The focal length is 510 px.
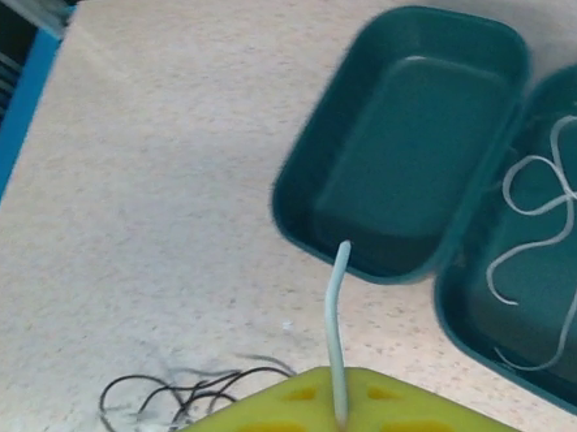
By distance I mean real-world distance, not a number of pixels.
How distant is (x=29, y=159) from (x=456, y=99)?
567mm

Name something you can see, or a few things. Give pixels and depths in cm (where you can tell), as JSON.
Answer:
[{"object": "white strand", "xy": [331, 318]}, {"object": "empty tray", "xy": [407, 155], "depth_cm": 47.6}]

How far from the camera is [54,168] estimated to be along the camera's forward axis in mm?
691

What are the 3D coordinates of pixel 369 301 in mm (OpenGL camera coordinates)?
(72, -76, -451)

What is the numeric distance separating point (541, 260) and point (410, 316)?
117 millimetres

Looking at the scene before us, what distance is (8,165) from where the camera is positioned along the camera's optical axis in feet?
2.453

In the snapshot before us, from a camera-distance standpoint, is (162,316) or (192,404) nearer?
(192,404)

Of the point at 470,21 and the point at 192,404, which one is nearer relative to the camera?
the point at 470,21

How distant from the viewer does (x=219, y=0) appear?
0.660 meters

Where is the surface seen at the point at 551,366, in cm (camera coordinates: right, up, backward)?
(19.8, -11.4, -36.7)

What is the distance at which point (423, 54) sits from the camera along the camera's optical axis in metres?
0.493

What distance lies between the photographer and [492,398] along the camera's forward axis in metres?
0.383

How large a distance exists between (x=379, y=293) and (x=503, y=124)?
0.584 ft

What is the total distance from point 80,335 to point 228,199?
0.223 meters

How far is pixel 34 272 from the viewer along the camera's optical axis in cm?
64.4

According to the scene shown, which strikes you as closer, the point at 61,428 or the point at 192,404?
the point at 192,404

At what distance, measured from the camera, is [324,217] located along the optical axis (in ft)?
1.612

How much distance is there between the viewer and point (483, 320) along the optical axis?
1.311 ft
